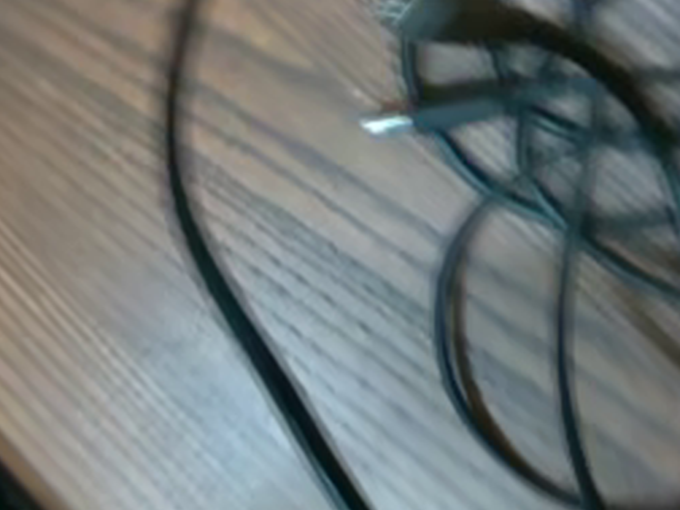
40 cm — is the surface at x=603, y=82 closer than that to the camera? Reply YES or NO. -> YES
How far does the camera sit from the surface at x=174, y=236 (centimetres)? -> 28.6 cm
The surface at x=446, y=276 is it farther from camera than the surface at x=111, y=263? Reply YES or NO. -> NO
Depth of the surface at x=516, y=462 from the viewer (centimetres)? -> 25.5 cm
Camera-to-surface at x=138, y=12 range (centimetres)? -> 27.4 cm
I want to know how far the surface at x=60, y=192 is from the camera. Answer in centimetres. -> 30.0 cm
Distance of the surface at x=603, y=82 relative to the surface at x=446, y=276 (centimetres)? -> 6.5 cm
